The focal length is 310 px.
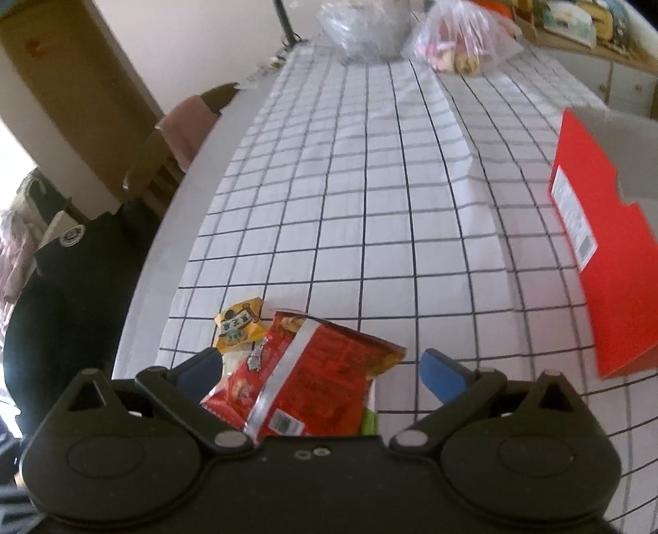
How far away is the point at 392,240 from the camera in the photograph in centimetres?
28.0

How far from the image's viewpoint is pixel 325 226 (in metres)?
0.313

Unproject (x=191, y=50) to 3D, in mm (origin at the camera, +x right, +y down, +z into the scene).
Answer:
(-461, -800, 770)

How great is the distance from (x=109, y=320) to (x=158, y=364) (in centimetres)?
36.7

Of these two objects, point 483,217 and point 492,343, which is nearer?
point 492,343

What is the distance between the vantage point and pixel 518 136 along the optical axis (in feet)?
1.014

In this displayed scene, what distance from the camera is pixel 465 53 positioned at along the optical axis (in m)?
0.386

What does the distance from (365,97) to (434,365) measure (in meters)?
0.479

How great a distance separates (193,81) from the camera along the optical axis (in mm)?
880

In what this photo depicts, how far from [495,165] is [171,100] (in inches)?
46.12

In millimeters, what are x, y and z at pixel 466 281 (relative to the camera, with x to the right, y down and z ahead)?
(119, 2, 237)

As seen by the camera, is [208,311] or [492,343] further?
[208,311]

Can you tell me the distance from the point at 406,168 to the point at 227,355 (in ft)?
0.893

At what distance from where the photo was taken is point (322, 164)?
373 millimetres

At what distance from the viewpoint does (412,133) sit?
0.358 meters

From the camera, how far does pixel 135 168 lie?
0.584m

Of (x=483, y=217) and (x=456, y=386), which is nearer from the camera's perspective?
(x=456, y=386)

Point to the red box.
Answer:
[596, 263]

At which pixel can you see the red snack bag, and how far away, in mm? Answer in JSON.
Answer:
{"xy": [313, 370], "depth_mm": 178}
